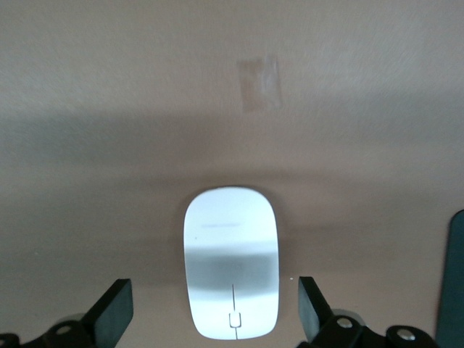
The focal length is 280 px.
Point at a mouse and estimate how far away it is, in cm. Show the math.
Position in the image: (230, 246)
Edges: (184, 265), (278, 260)
Apparent size = √((278 − 184)² + (265 − 260)²) = 94 px
Real size ≈ 5.9 cm
Depth = focal length × real size / apparent size = 280 × 5.9 / 94 = 17.6 cm
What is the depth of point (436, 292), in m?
0.203
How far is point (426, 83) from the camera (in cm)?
16.6
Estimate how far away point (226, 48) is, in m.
0.158
